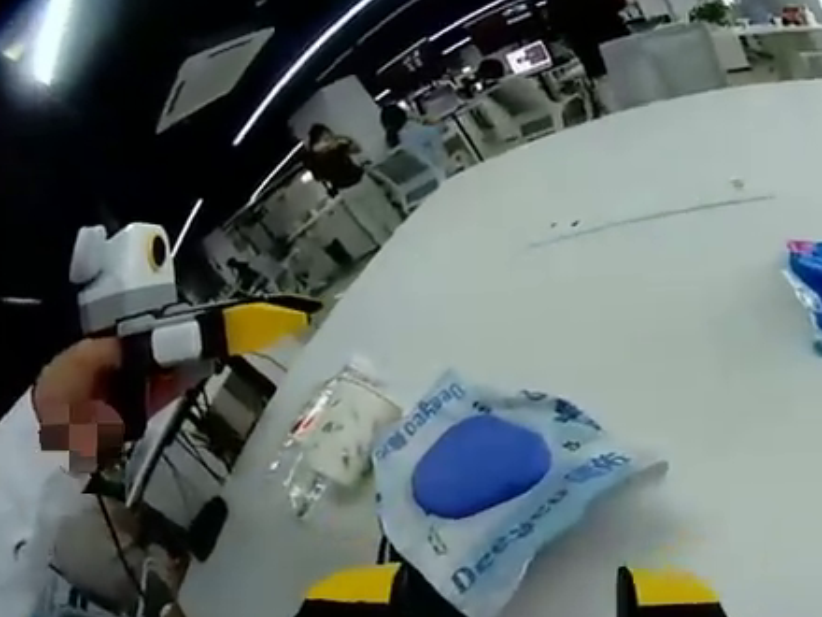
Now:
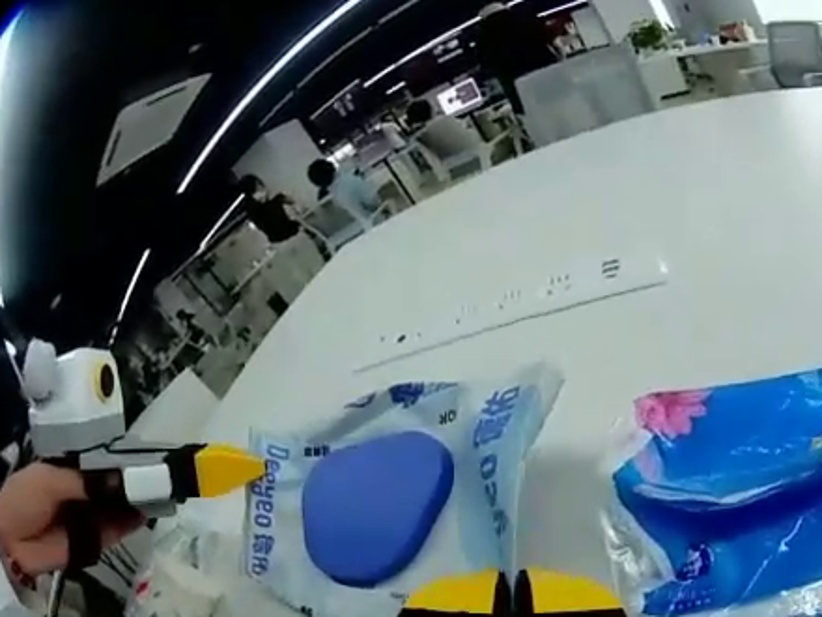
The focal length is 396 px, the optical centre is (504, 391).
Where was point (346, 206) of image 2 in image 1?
[418, 155]
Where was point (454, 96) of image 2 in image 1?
[523, 56]
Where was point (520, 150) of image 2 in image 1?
[591, 112]
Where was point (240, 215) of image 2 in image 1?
[294, 167]
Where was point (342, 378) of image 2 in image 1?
[516, 253]
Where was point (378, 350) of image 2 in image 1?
[548, 234]
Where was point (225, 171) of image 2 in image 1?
[282, 123]
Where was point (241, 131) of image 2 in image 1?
[301, 85]
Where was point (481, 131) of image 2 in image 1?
[548, 92]
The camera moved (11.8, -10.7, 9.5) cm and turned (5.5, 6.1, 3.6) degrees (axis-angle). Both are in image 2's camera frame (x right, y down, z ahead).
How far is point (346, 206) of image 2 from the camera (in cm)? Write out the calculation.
Match in image 1: (418, 155)
Lens distortion: too large to triangulate
Estimated depth ≈ 236.2 cm
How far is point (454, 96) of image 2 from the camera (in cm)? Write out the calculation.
Match in image 1: (523, 56)
Lens distortion: too large to triangulate
Estimated depth ≈ 251.9 cm
